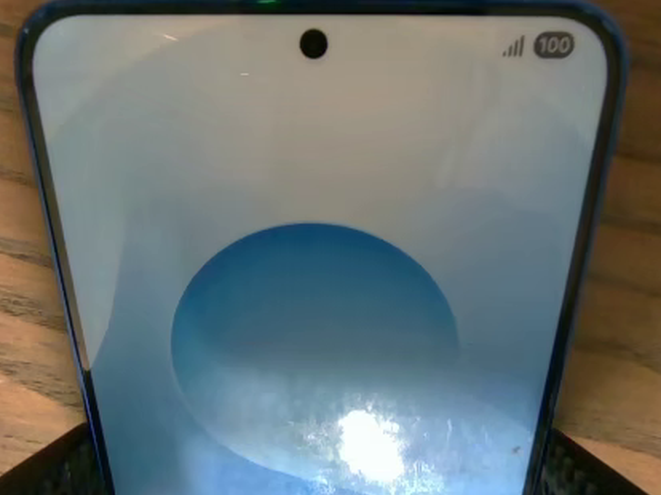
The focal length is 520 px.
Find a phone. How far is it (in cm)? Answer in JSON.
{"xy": [321, 158], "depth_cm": 6.7}
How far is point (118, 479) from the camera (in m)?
0.089
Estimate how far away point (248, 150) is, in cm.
6.7
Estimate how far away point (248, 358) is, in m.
0.079
